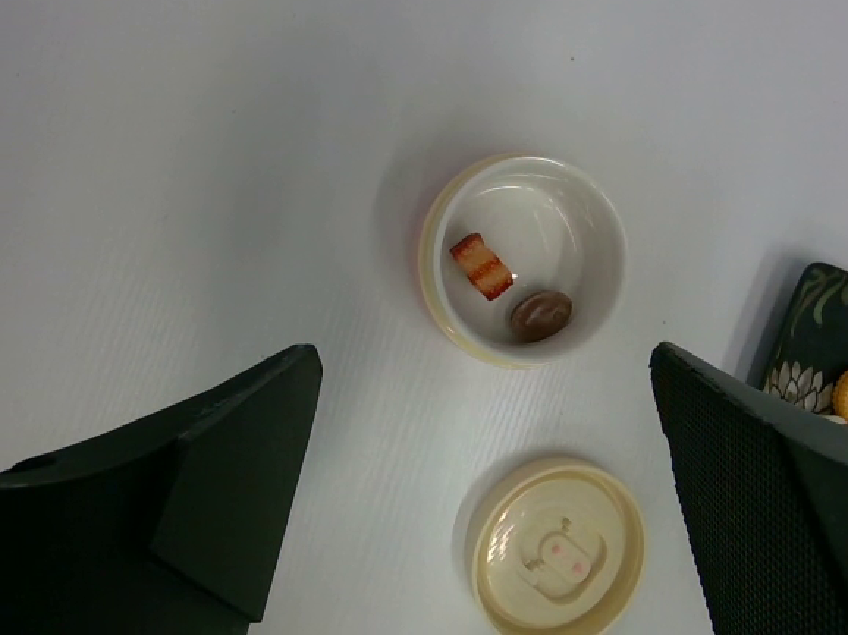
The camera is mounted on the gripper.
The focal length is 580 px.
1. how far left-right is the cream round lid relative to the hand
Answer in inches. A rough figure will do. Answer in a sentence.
The side offset from the fingertips to the cream round lid works out to 2 inches to the right.
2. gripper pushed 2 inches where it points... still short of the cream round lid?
No
